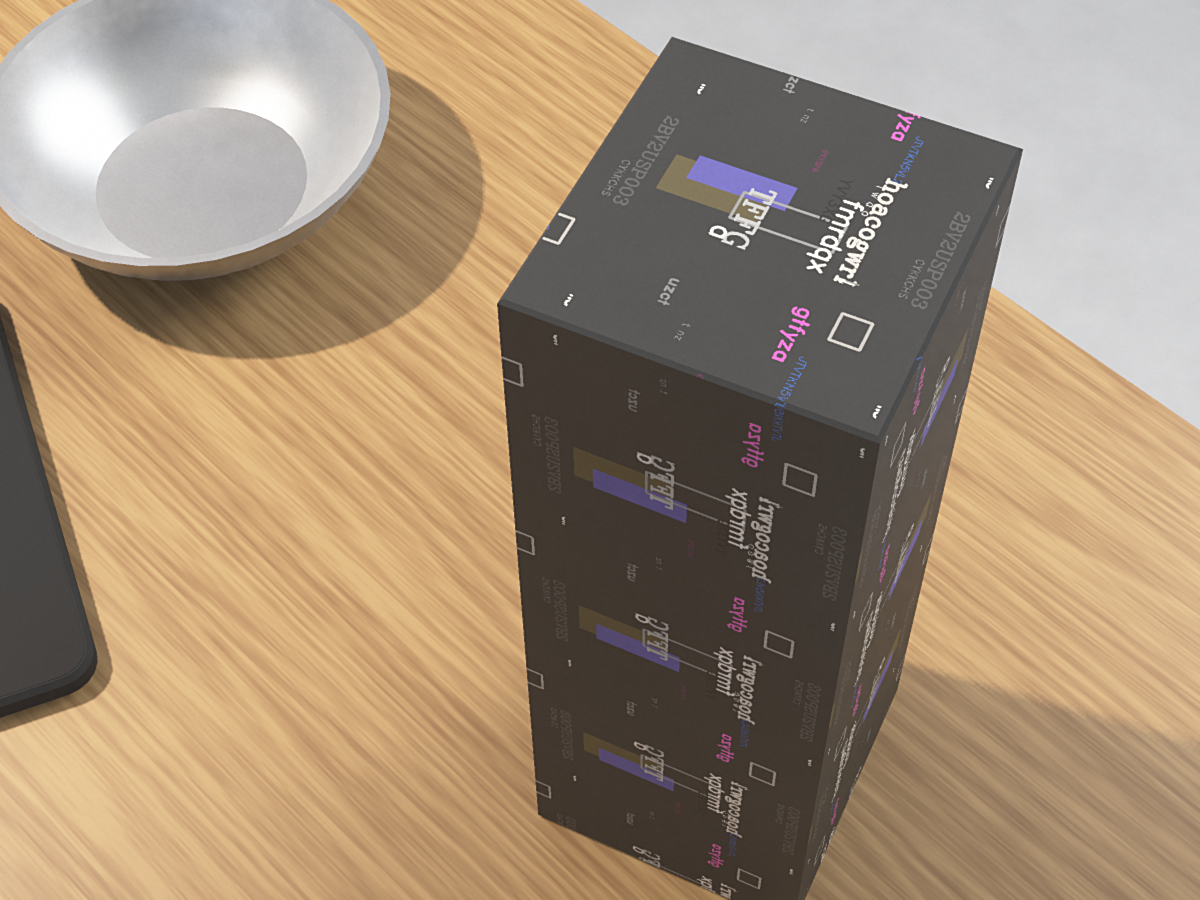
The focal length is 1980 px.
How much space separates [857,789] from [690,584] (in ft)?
0.48

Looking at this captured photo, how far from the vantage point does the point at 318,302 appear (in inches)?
23.71

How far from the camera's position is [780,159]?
356 millimetres

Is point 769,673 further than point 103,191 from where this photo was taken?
No

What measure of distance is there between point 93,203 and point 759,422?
35.1cm

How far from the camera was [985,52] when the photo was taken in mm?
1652

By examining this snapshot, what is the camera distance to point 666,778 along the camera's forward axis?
45.2 centimetres

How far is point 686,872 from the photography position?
0.49 meters

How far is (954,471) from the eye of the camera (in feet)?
1.85

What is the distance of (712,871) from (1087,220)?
115.3 centimetres

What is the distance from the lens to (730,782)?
0.44 metres

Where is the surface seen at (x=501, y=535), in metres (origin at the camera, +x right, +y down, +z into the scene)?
(-0.027, 0.024, 0.553)

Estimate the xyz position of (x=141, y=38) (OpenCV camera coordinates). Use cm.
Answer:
(-14.8, -13.3, 63.9)

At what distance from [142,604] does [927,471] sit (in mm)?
239

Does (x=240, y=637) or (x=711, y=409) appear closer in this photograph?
(x=711, y=409)

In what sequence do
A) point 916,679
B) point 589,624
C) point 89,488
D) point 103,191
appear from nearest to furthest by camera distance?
point 589,624
point 916,679
point 89,488
point 103,191

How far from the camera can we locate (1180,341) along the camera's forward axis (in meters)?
1.47
